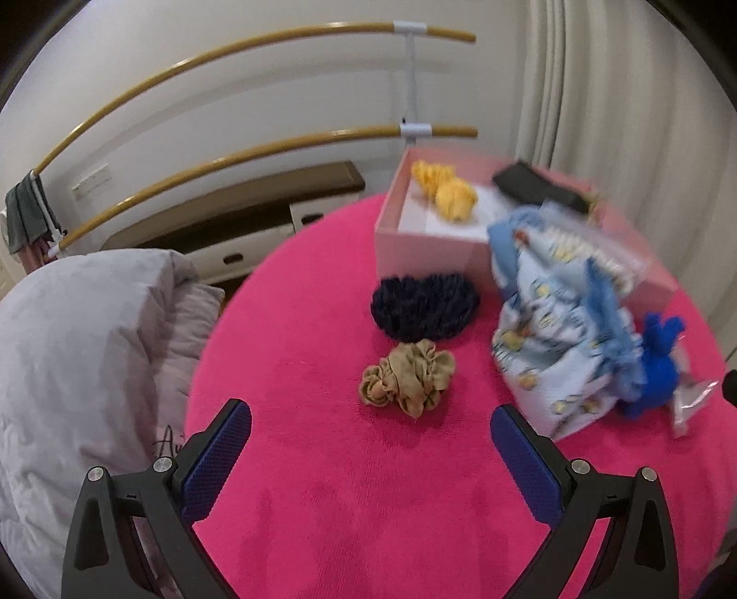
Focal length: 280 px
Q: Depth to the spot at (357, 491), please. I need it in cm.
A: Close to 12.9 centimetres.
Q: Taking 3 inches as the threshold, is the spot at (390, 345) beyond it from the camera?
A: yes
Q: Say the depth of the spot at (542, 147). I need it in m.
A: About 1.017 metres from the camera.
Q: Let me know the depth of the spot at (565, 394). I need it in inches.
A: Looks like 4.4 inches.
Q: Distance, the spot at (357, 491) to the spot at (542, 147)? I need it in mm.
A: ~1560 millimetres
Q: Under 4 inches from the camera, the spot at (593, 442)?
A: no
